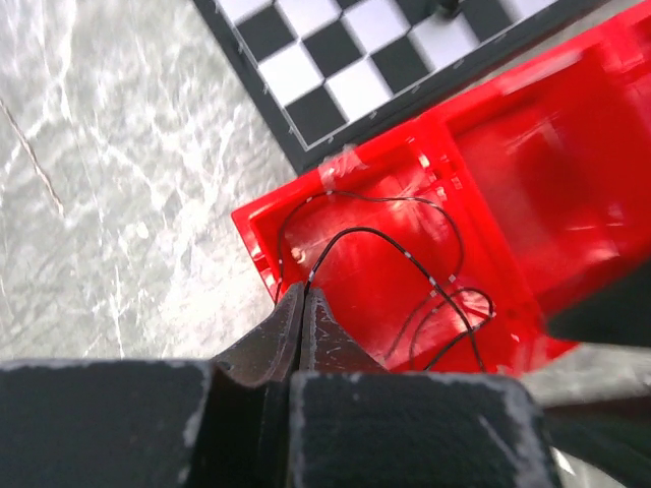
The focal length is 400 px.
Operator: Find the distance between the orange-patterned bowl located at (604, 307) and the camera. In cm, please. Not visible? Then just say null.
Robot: null
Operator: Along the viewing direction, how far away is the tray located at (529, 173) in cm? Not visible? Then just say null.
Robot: 29.8
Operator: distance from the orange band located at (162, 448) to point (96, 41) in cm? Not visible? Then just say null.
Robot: null
